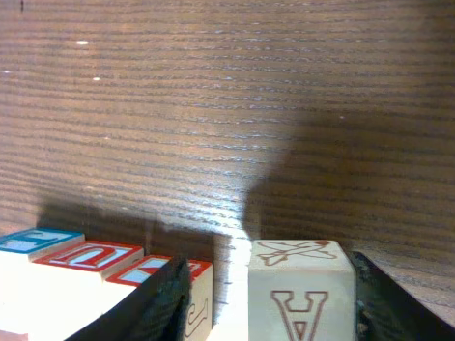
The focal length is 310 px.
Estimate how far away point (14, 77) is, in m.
0.15
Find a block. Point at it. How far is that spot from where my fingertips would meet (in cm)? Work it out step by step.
Where the fingertips would meet: pixel (262, 280), depth ≈ 9.5 cm
Block: pixel (300, 269), depth ≈ 8.4 cm
Ahead = object depth - fingertip depth = 8.4 - 9.5 = -1.1 cm
Right of the fingertips ≈ 1.0 cm
Down from the fingertips ≈ -0.7 cm
Distance = sqrt(ahead^2 + right^2 + down^2) = sqrt((-1.1)^2 + 1.0^2 + (-0.7)^2) = 1.6 cm
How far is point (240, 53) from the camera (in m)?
0.12
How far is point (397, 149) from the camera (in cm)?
11.1
